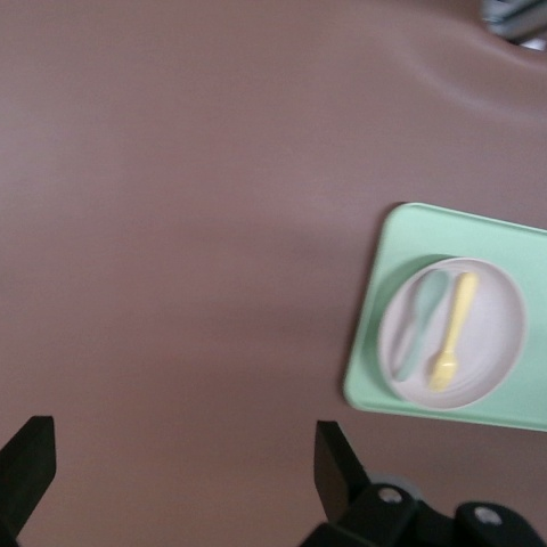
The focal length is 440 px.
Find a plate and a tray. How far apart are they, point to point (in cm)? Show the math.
Plate: at (491, 339), depth ≈ 56.9 cm
Tray: at (423, 234), depth ≈ 53.5 cm
Gap across the image ≈ 17.0 cm
Depth gap = 56.9 - 53.5 = 3.4 cm
Total distance = sqrt(gap across the image^2 + depth gap^2) = sqrt(17.0^2 + 3.4^2) = 17.3 cm
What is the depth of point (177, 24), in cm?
46.4
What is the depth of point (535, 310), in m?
0.578
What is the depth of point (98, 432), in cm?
52.7
